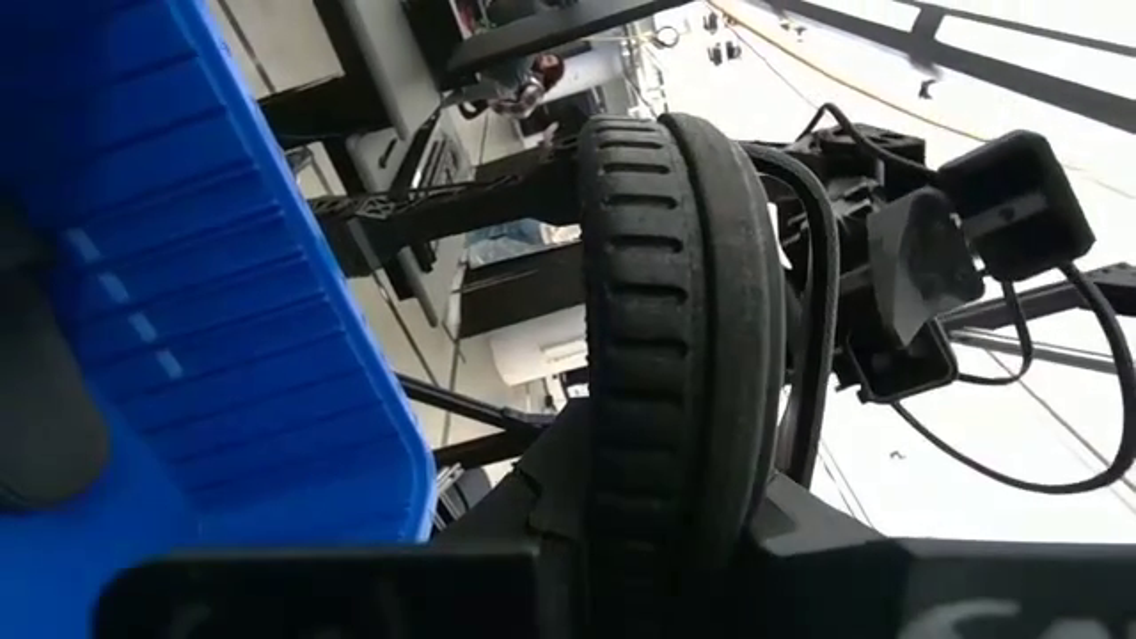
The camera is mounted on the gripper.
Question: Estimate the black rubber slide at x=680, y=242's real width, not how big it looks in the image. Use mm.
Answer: 23 mm

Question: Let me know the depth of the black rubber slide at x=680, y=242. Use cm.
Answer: 7.1 cm

